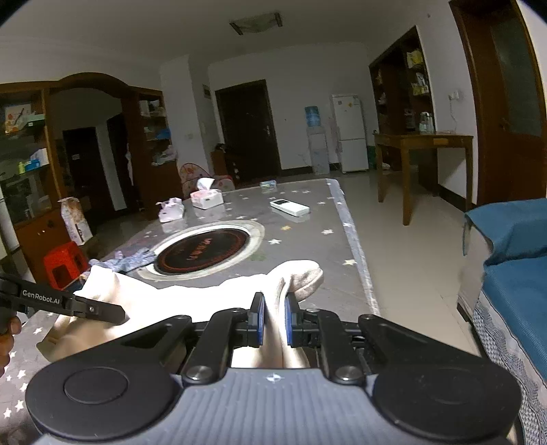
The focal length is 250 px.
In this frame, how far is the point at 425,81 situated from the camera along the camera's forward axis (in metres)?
2.251

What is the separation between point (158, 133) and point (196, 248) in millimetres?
3959

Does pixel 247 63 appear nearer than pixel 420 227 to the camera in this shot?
No

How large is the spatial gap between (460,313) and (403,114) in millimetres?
3780

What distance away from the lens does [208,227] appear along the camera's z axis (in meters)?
0.724

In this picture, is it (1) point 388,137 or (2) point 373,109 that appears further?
(2) point 373,109

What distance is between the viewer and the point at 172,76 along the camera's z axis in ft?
11.648

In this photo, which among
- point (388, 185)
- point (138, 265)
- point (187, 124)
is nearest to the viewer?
point (138, 265)

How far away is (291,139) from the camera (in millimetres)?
4661

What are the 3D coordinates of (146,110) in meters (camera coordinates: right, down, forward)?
(-2.036, -2.026, 3.357)

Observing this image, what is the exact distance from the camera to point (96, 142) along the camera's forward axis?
156.22 inches

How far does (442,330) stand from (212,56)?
5.147 metres

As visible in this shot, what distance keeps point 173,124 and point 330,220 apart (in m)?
4.278

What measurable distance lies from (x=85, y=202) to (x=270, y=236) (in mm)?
4548

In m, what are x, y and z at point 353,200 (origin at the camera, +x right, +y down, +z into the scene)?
(0.960, -0.436, 2.920)

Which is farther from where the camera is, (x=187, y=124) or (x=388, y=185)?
(x=187, y=124)

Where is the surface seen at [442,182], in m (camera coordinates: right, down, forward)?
(1.932, -0.624, 2.395)

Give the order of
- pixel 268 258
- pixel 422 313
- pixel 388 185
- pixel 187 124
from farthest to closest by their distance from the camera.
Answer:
pixel 187 124 → pixel 388 185 → pixel 422 313 → pixel 268 258

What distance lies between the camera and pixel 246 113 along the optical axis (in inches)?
179.01

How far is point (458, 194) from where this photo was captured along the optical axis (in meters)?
2.069

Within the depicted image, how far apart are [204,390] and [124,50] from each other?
4138 mm

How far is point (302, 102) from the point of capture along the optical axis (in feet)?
14.185

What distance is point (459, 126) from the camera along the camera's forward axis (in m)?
1.769
